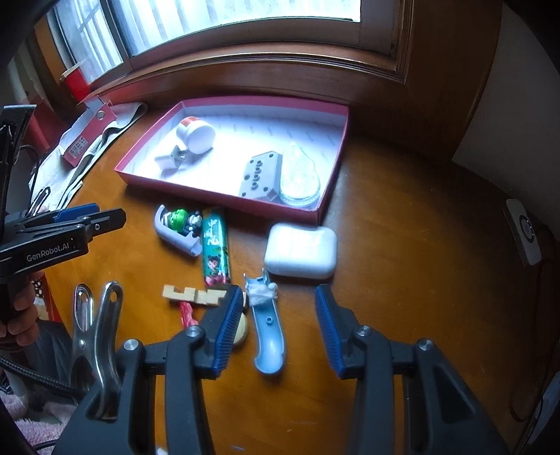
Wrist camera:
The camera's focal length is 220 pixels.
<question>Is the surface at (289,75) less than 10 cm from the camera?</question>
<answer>nope</answer>
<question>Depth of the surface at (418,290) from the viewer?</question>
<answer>The z-distance from the camera to the surface at (418,290) is 15.1 cm.</answer>
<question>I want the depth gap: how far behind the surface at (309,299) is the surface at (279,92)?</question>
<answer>Subtracting the depth of the surface at (309,299) from that of the surface at (279,92) gives 8.9 cm.</answer>
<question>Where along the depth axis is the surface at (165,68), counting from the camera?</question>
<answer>Along the camera's viewing axis, the surface at (165,68) is 27.2 cm out.</answer>
